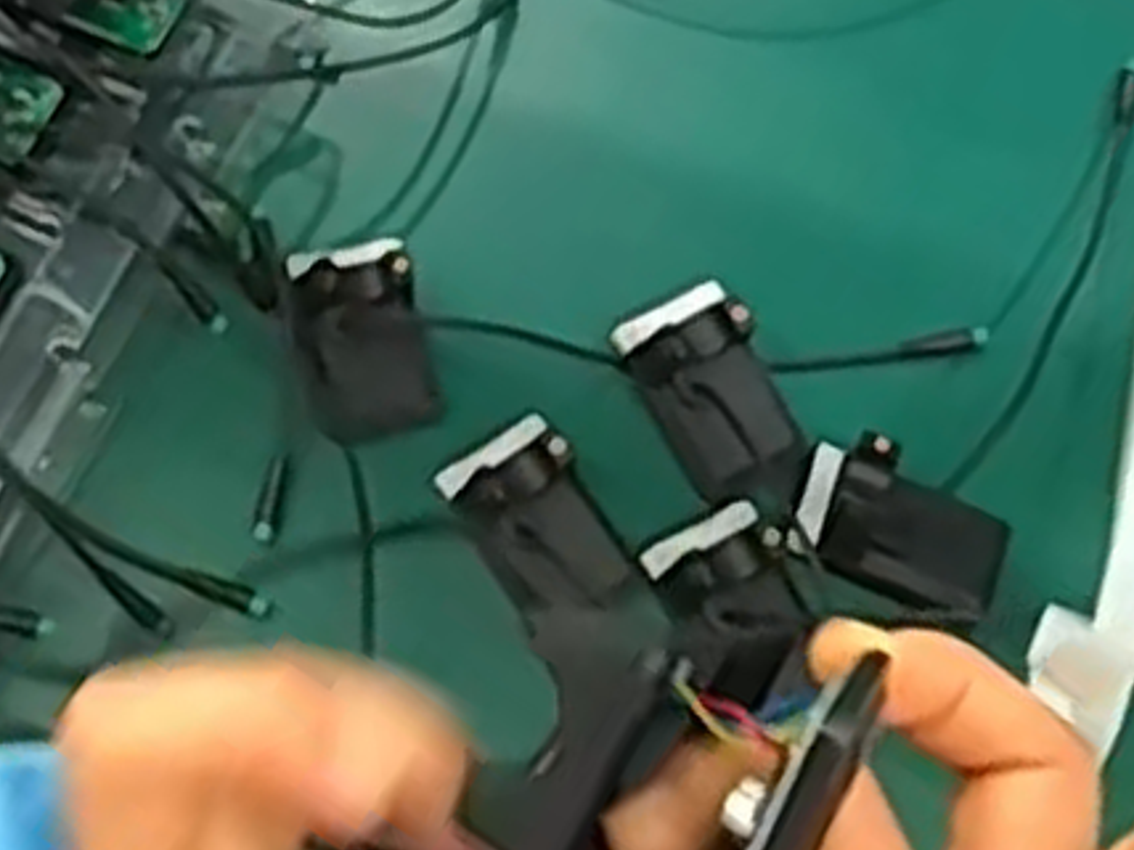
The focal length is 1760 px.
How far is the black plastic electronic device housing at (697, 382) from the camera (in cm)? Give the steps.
Edges: (673, 296), (777, 513)
Physical size ≈ 9.5 cm
Size in pixels = √((777 − 673)² + (513 − 296)²) = 241 px
Depth = focal length × physical size / size in pixels = 1760 × 9.5 / 241 = 69.4 cm
